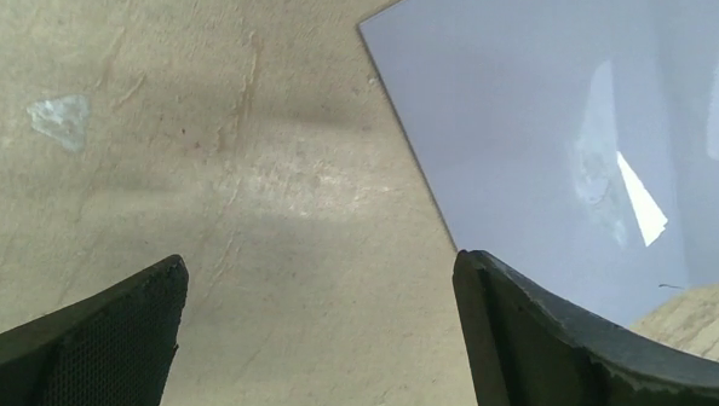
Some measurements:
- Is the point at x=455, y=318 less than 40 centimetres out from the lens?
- yes
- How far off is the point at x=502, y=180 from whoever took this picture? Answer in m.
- About 0.217 metres from the camera.
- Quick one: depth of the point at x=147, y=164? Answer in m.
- The depth is 0.166 metres.
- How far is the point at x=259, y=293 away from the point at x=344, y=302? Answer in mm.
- Around 37 millimetres.
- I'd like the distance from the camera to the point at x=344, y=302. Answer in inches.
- It's about 8.6 inches away.
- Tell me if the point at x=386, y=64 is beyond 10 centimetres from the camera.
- yes
